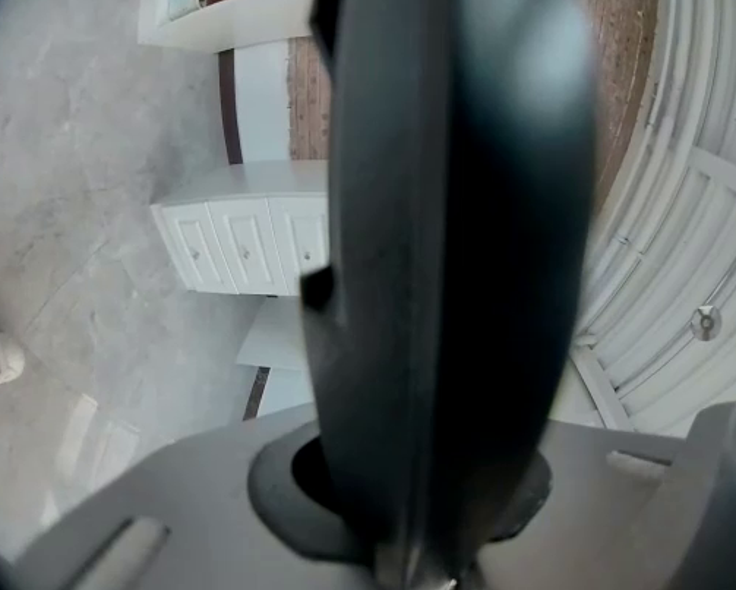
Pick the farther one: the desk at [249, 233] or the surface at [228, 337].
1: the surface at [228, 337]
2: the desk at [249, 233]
1: the surface at [228, 337]
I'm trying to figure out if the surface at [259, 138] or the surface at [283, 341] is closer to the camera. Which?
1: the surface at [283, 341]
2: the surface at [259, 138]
2: the surface at [259, 138]
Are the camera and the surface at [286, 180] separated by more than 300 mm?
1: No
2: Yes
2: Yes
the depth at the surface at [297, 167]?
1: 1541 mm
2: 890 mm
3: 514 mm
2: 890 mm
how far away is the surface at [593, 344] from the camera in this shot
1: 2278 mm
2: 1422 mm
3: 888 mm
2: 1422 mm
